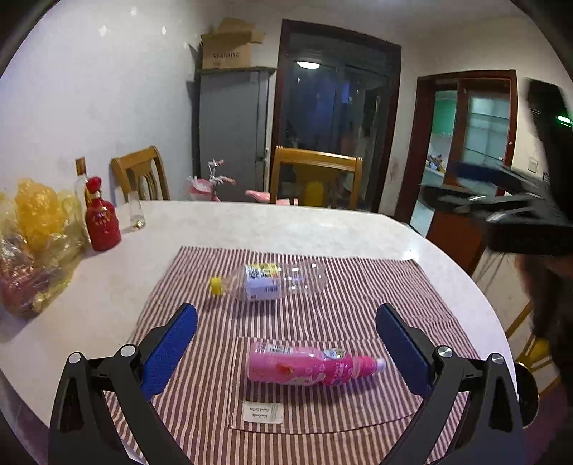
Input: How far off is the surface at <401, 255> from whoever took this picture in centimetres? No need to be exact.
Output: 56
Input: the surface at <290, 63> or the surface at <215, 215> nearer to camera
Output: surface at <215, 215>
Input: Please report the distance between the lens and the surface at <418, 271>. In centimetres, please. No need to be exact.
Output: 49
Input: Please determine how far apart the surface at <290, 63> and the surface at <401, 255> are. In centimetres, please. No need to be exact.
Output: 252
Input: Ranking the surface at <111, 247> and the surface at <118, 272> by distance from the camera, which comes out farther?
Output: surface at <111, 247>
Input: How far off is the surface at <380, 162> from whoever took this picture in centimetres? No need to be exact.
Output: 253
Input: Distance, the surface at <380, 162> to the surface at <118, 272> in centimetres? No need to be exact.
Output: 289
